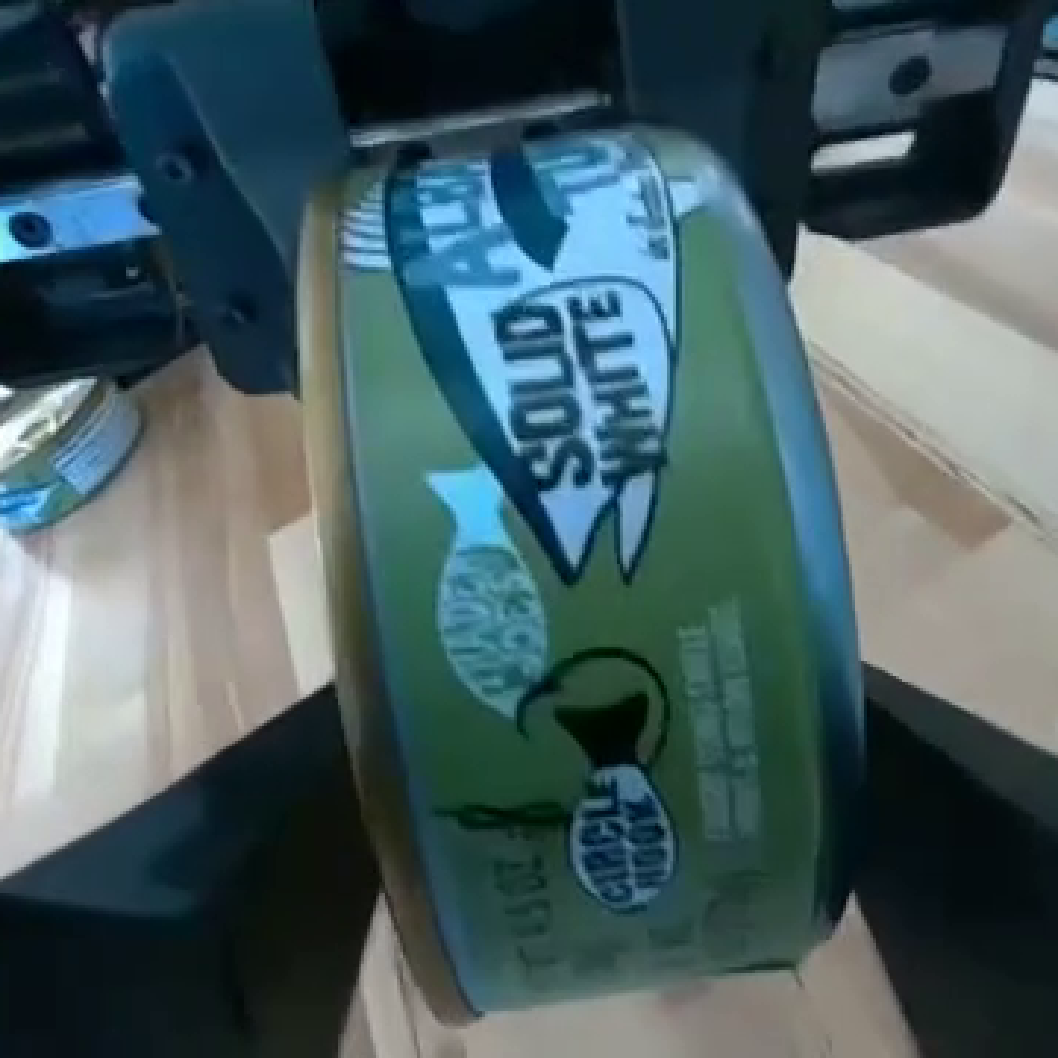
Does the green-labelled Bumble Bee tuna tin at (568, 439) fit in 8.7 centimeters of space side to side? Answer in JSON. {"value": true}
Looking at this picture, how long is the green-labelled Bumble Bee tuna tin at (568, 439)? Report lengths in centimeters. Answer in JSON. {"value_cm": 7.6}
